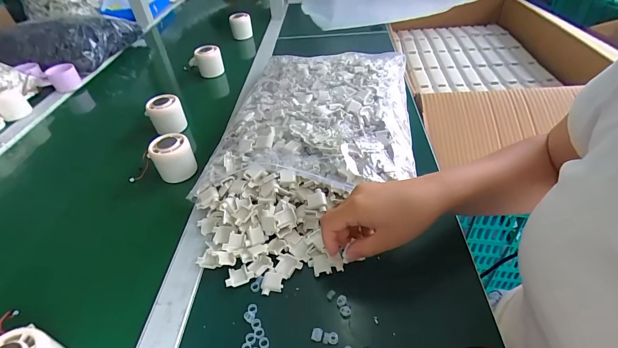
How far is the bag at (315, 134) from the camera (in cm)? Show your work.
Endpoints: (193, 188), (416, 175)
True size: about 36.2 cm
Apparent size = sqrt((416 - 193)^2 + (188 - 175)^2) = 223 px
Focal length: about 330 px
Distance = focal length * true size / apparent size = 330 * 36.2 / 223 = 53.6 cm
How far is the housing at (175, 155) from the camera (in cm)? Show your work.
Endpoints: (161, 135), (184, 181)
True size: about 7.6 cm
Apparent size = sqrt((184 - 161)^2 + (181 - 135)^2) = 51 px
Distance = focal length * true size / apparent size = 330 * 7.6 / 51 = 49.2 cm
